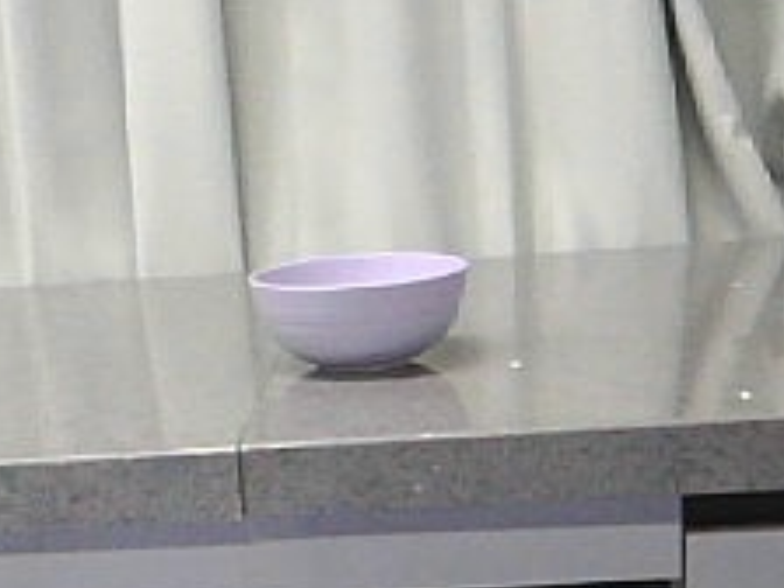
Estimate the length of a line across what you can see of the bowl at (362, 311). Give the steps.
True span ≈ 11.5 cm
Edge pixels: (260, 311), (456, 311)
Apparent span = 456 − 260 = 196 px
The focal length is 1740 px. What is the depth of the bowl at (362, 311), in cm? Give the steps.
Depth = focal length × true span ÷ apparent span = 1740 × 11.5 ÷ 196 = 102.1 cm
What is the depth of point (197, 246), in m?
1.496
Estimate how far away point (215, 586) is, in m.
0.926
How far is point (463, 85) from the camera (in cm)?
146.5
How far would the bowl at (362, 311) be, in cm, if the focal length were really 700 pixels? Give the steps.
Depth = focal length × true span ÷ apparent span = 700 × 11.5 ÷ 196 = 41.1 cm
